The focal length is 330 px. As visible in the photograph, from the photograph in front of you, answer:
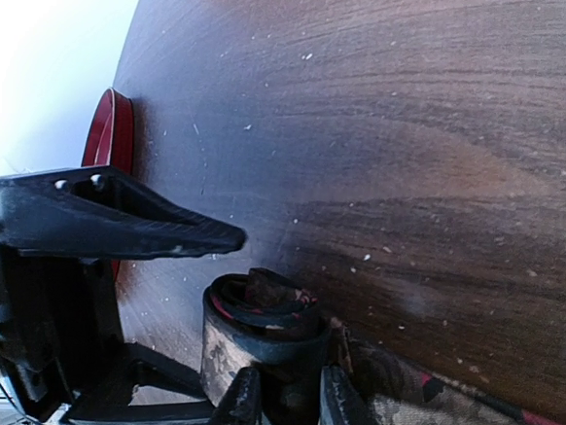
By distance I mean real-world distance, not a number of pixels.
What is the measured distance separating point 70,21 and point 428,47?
2.228 feet

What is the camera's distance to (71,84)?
0.50 meters

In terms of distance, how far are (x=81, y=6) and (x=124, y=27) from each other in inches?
4.25

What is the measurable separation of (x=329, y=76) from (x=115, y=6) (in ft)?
2.12

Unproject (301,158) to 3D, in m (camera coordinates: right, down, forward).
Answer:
(0.008, -0.022, 0.130)

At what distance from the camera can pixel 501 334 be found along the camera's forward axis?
68 millimetres

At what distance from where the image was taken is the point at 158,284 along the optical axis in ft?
0.77

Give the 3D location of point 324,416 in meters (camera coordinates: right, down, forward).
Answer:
(0.011, 0.055, 0.077)

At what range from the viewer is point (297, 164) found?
132mm

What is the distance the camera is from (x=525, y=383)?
6.0cm

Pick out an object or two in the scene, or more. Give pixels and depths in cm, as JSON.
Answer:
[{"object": "coil", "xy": [260, 336], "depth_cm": 8.8}]

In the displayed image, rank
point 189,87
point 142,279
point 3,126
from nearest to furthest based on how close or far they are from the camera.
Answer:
point 189,87, point 142,279, point 3,126

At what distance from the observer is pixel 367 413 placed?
66 mm

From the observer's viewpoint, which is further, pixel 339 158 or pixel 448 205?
pixel 339 158

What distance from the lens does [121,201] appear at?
0.12 m

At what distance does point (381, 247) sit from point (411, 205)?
0.053ft

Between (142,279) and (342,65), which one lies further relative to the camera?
(142,279)

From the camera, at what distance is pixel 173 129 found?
0.24m
